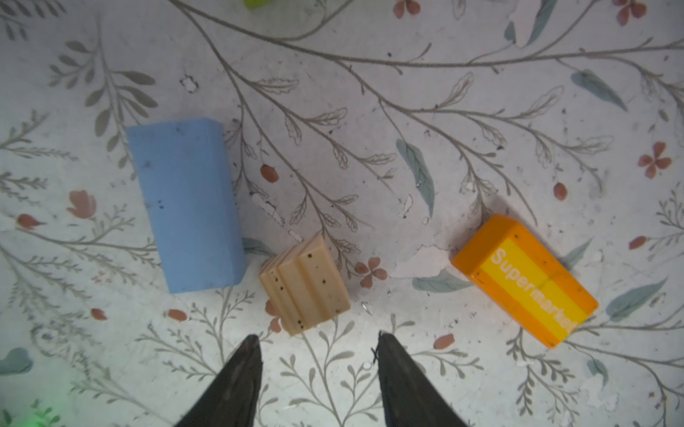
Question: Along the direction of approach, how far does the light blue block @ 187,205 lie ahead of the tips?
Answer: Approximately 0.019 m.

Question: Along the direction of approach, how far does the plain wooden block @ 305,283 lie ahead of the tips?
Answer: Approximately 0.013 m.

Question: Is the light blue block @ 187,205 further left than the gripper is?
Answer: Yes

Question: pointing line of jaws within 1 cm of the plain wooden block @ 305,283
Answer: No

